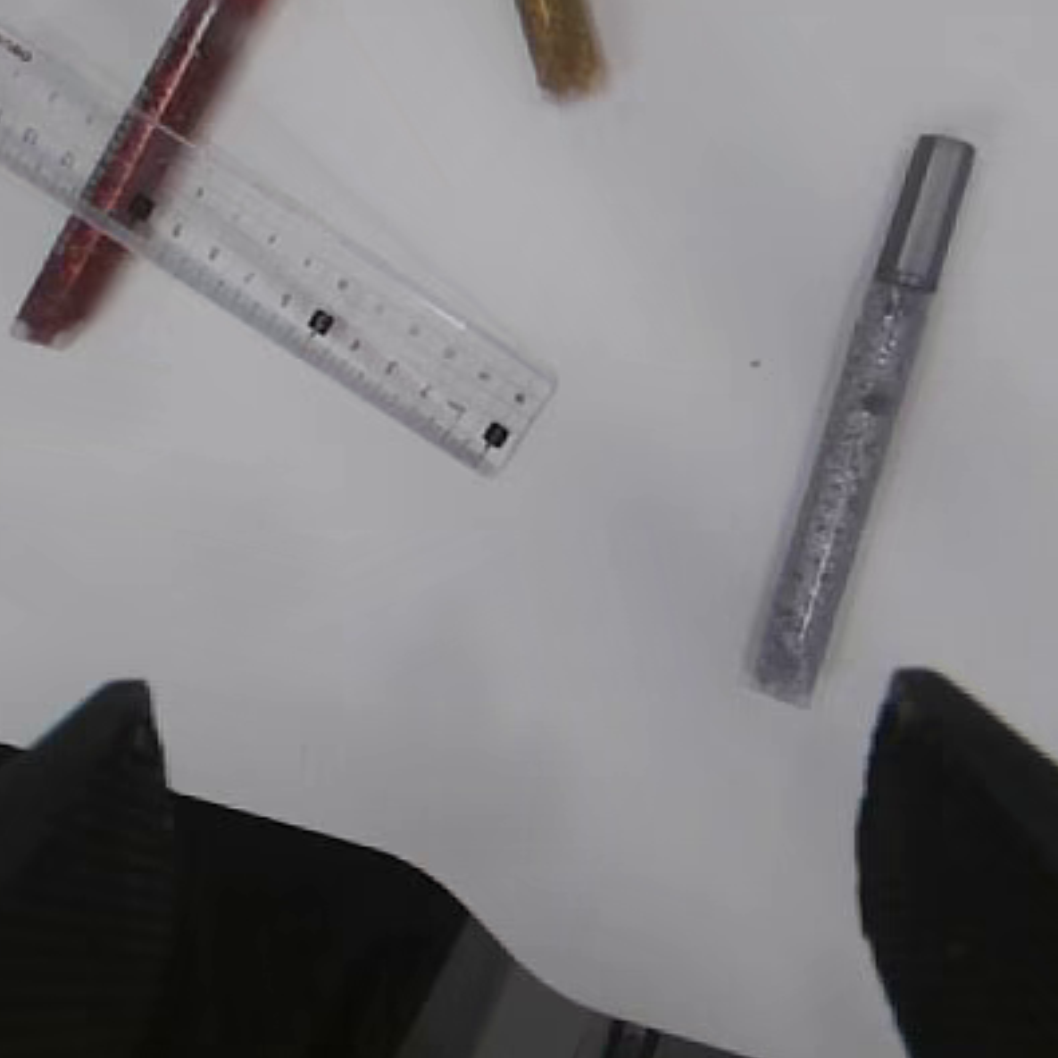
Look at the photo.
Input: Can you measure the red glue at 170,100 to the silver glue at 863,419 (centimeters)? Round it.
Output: 18 cm
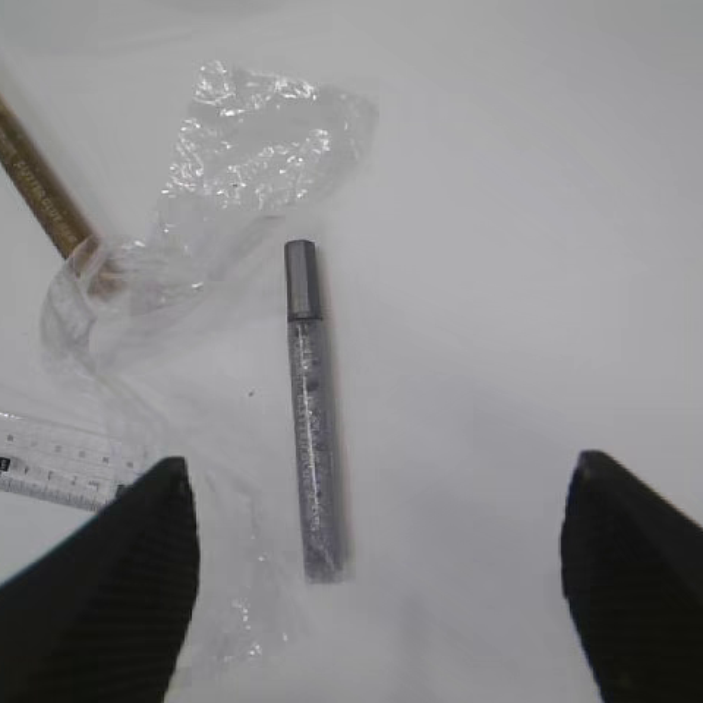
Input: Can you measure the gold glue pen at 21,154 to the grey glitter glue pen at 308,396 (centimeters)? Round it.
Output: 16 cm
